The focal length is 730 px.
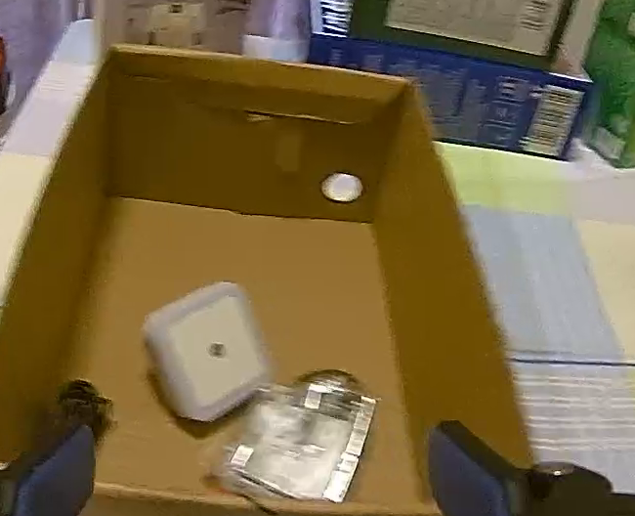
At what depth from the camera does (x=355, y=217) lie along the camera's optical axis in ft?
1.848

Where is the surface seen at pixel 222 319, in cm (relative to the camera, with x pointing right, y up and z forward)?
(-5.2, -3.4, 40.0)

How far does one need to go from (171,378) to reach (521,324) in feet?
0.878

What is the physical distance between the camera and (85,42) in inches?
28.63

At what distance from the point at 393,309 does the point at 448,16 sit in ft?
0.931

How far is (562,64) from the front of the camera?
0.683 metres

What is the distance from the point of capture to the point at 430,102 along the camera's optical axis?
665mm

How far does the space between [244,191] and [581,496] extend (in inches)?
18.40

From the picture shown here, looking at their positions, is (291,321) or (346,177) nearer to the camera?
(291,321)

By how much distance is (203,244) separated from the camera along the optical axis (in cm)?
51.8

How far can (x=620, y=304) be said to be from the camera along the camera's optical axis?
558 millimetres

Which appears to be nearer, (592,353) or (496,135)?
(592,353)

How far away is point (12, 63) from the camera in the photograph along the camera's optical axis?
1605 mm

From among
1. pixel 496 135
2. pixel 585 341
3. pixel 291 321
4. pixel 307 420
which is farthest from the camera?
pixel 496 135

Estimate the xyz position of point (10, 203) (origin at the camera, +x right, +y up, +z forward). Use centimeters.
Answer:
(-23.2, 4.1, 51.6)

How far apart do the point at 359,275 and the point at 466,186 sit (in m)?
0.178

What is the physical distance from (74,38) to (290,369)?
481 mm

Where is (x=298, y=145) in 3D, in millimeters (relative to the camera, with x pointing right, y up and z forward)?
(-13, 81, 518)

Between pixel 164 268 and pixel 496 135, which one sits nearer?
pixel 164 268

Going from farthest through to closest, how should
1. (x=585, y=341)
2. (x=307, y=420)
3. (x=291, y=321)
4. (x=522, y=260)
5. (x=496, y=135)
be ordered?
(x=496, y=135) > (x=522, y=260) > (x=585, y=341) > (x=291, y=321) > (x=307, y=420)

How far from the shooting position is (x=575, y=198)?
26.17 inches

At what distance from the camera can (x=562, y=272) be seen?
1.894ft

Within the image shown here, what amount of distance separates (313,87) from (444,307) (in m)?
0.185
